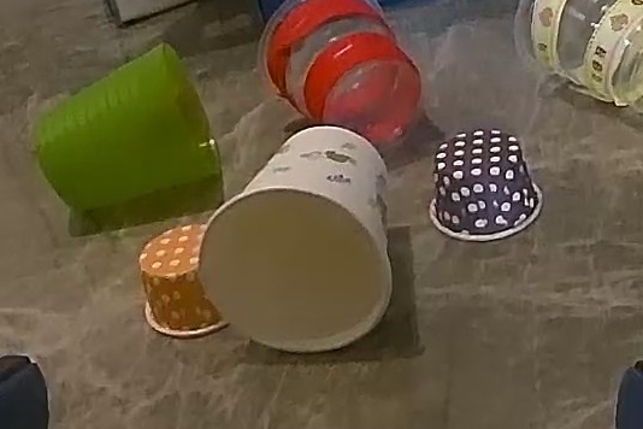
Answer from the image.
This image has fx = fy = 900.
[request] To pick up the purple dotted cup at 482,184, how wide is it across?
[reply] It measures about 4.6 centimetres.
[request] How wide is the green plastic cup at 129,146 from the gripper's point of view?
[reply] 6.4 centimetres or so.
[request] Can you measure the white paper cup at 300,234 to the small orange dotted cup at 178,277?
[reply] Best guess: 6.7 centimetres.
